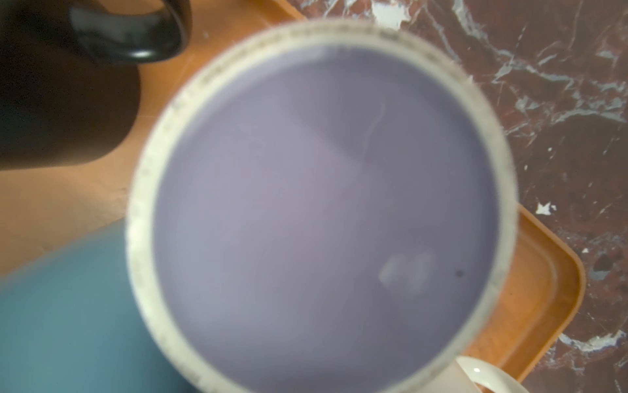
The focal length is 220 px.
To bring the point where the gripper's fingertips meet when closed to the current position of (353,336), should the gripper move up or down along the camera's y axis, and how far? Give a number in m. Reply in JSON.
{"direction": "up", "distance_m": 0.020}

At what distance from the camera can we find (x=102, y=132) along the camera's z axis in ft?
0.32

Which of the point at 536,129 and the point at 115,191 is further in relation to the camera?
the point at 536,129

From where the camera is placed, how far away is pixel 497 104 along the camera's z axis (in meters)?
0.13

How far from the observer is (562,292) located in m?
0.15

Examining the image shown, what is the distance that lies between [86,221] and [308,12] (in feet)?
0.50

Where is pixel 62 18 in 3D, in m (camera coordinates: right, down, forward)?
(-0.078, -0.054, 0.071)

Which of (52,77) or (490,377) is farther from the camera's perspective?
(490,377)

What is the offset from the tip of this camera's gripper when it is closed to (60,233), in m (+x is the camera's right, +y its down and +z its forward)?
(-0.127, -0.033, 0.021)

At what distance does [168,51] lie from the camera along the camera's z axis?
8.3cm

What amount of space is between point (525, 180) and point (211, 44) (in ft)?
0.66

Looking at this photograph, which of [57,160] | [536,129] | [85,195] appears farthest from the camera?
[536,129]

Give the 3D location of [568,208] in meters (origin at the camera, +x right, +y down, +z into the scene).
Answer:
(0.181, 0.007, 0.152)

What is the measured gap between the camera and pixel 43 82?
68mm

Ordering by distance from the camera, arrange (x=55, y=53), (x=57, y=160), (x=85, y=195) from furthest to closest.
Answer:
(x=85, y=195), (x=57, y=160), (x=55, y=53)

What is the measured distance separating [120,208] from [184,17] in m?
0.10

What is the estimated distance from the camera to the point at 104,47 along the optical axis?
0.261 feet

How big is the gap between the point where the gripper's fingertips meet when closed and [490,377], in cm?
12.6

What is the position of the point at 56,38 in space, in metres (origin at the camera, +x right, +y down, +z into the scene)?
(-0.078, -0.047, 0.070)

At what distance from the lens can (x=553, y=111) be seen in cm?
13.8

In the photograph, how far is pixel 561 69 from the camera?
13.3 cm

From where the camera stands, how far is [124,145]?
112 mm

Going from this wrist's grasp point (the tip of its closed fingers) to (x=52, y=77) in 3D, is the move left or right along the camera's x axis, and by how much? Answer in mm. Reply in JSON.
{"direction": "left", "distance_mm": 80}

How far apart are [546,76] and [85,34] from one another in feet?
0.75

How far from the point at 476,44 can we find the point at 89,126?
0.20m

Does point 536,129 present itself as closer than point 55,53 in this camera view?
No

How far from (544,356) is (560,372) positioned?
0.03m
